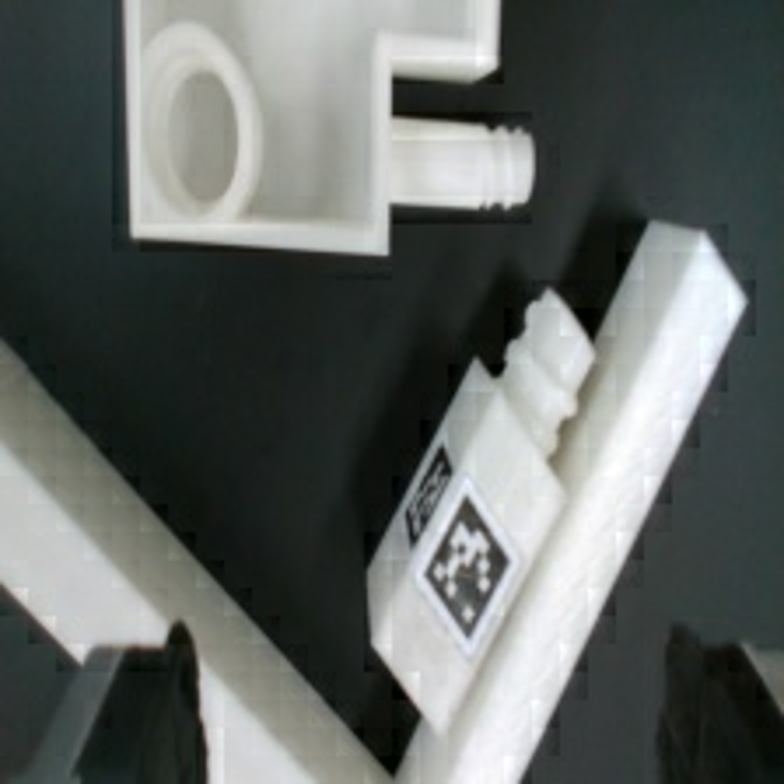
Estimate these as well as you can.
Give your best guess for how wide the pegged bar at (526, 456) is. About 4.6 centimeters, judging by the image.
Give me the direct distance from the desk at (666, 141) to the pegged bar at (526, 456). About 8.6 centimeters.
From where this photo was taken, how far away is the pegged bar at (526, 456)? Roughly 17.2 centimeters.
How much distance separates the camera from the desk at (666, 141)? 19.7 centimeters.
